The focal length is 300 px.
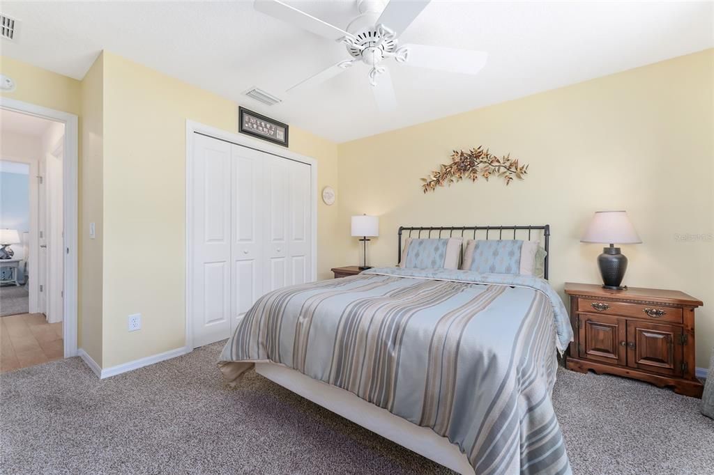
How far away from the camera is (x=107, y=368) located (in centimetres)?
220

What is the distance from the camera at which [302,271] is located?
3.93 meters

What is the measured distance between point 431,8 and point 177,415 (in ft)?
9.30

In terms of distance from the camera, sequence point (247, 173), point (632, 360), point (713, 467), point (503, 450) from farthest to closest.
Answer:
1. point (247, 173)
2. point (632, 360)
3. point (713, 467)
4. point (503, 450)

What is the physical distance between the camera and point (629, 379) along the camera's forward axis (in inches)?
83.9

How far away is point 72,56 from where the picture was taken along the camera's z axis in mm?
2262

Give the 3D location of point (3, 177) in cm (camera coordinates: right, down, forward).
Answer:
(-646, -109, 541)

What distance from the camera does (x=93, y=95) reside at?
238 centimetres

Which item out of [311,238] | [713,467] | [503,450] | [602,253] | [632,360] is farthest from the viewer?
[311,238]

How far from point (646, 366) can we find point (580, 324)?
0.43 metres

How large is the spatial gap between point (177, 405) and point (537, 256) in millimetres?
3005

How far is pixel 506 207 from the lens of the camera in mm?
3010

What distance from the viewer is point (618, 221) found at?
223 centimetres

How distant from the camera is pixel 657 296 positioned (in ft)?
6.68

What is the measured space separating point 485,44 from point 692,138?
68.3 inches

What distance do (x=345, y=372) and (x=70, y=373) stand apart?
2.34m

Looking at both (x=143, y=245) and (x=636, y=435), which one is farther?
(x=143, y=245)

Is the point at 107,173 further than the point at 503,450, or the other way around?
the point at 107,173

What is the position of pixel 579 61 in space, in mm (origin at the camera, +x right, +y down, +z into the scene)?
(1756, -1388, 2336)

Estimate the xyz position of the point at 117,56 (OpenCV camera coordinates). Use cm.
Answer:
(-184, -140, 228)

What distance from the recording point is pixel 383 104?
230 cm

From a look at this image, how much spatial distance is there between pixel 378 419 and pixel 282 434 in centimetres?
57

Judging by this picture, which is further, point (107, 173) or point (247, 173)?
point (247, 173)
